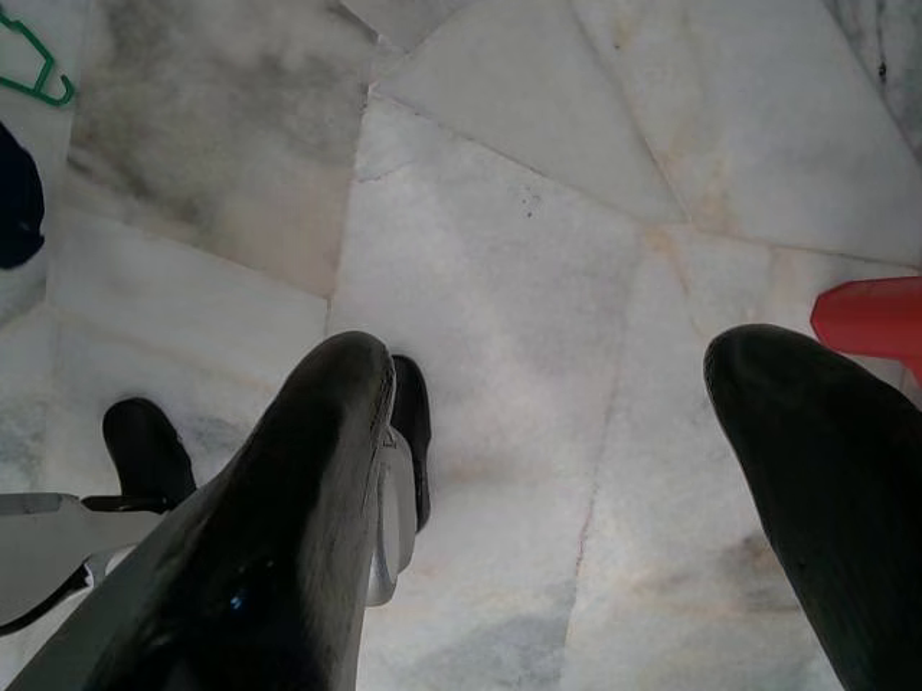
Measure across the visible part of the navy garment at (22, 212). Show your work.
Real size ≈ 11.6 cm
Opposite edges: (22, 147), (22, 264)
Apparent size = 264 − 147 = 117 px
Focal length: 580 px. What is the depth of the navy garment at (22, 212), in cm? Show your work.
Distance = focal length × real size ÷ apparent size = 580 × 11.6 ÷ 117 = 57.5 cm
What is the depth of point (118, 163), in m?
0.59
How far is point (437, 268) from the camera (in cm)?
61.3
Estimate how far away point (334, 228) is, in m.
0.60
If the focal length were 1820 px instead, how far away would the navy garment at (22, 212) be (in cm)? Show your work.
Distance = focal length × real size ÷ apparent size = 1820 × 11.6 ÷ 117 = 180.4 cm
